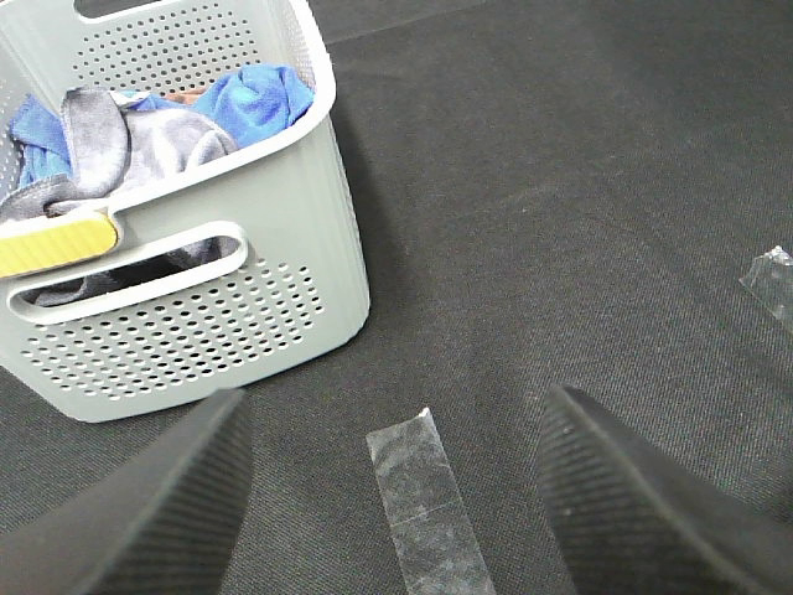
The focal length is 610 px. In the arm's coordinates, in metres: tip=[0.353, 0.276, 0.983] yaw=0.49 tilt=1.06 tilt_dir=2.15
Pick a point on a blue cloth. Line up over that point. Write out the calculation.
Blue cloth: at (259, 97)
Going straight down, the gripper lands: below the image
Gap right in the image ≈ -0.135 m
Gap up in the image ≈ 0.382 m
Image right, in the arm's axes = (cos(yaw), sin(yaw)) = (cos(0.49), sin(0.49)) = (0.882, 0.471)
Image up, in the arm's axes = (-sin(yaw), cos(yaw)) = (-0.471, 0.882)
Move = gap right · image right + gap up · image up = -0.135 · (0.882, 0.471) + 0.382 · (-0.471, 0.882) = (-0.299, 0.273) m
Target = tip + move = (0.353, 0.276) + (-0.299, 0.273) = (0.054, 0.549) m
Length of the move = √((-0.299)² + 0.273²) = 0.405 m
Already lined up (within 0.02 m)? 0.405 ≥ 0.02, so no
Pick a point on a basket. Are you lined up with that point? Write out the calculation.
Basket: at (285, 248)
Going straight down, the gripper lands: below the image
Gap right in the image ≈ -0.080 m
Gap up in the image ≈ 0.177 m
Image right, in the arm's axes = (cos(yaw), sin(yaw)) = (cos(0.49), sin(0.49)) = (0.882, 0.471)
Image up, in the arm's axes = (-sin(yaw), cos(yaw)) = (-0.471, 0.882)
Move = gap right · image right + gap up · image up = -0.080 · (0.882, 0.471) + 0.177 · (-0.471, 0.882) = (-0.154, 0.118) m
Target = tip + move = (0.353, 0.276) + (-0.154, 0.118) = (0.199, 0.394) m
Length of the move = √((-0.154)² + 0.118²) = 0.194 m
Lined up (within 0.02 m)? 0.194 ≥ 0.02, so no
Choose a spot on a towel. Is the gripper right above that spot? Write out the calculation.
Towel: at (146, 139)
Going straight down, the gripper lands: below the image
Gap right in the image ≈ -0.224 m
Gap up in the image ≈ 0.344 m
Image right, in the arm's axes = (cos(yaw), sin(yaw)) = (cos(0.49), sin(0.49)) = (0.882, 0.471)
Image up, in the arm's axes = (-sin(yaw), cos(yaw)) = (-0.471, 0.882)
Move = gap right · image right + gap up · image up = -0.224 · (0.882, 0.471) + 0.344 · (-0.471, 0.882) = (-0.360, 0.198) m
Target = tip + move = (0.353, 0.276) + (-0.360, 0.198) = (-0.007, 0.474) m
Length of the move = √((-0.360)² + 0.198²) = 0.411 m
Lined up (within 0.02 m)? 0.411 ≥ 0.02, so no
